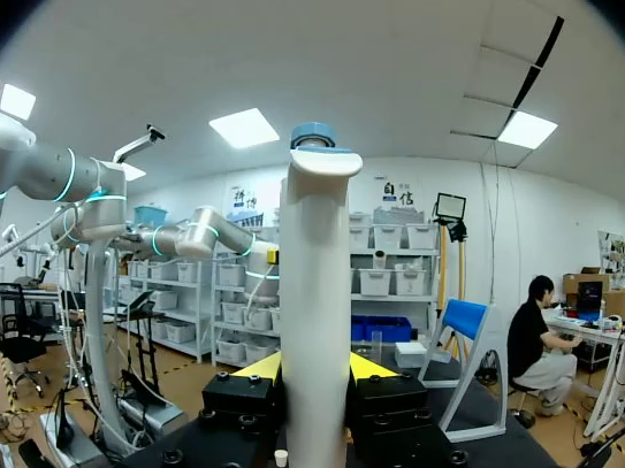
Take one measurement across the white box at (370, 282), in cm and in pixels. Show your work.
Physical span ≈ 25.4 cm
Endpoints: (360, 282), (389, 282)
Span in the image = 389 − 360 = 29 px
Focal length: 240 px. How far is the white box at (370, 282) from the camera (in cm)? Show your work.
Depth = focal length × physical span / span in the image = 240 × 25.4 / 29 = 210.2 cm
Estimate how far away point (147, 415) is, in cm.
81.9
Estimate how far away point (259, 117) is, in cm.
201.8
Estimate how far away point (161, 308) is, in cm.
283.3
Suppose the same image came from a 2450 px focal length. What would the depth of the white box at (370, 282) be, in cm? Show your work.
Depth = focal length × physical span / span in the image = 2450 × 25.4 / 29 = 2145.9 cm
